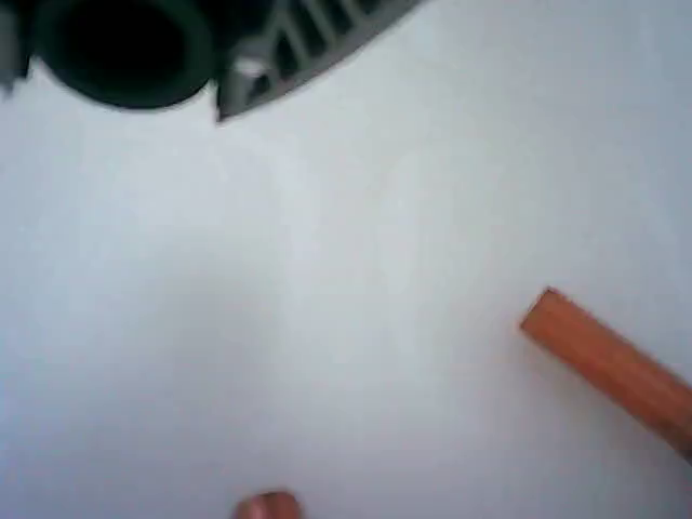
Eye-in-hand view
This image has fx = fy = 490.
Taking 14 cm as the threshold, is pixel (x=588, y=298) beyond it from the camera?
yes
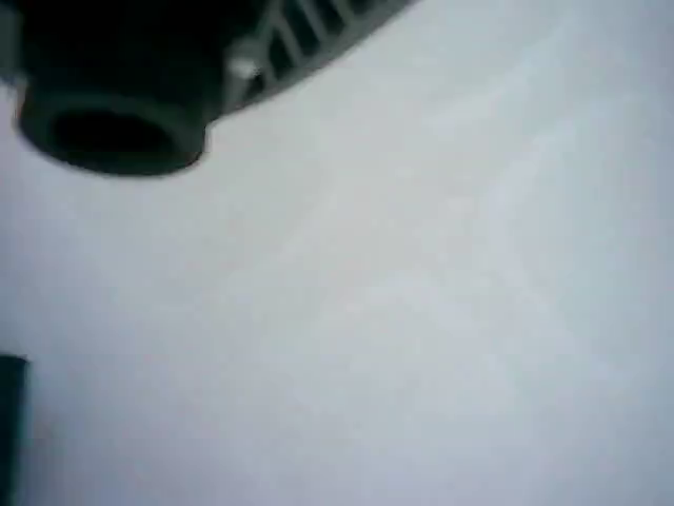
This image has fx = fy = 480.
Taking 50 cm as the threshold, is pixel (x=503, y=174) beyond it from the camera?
no
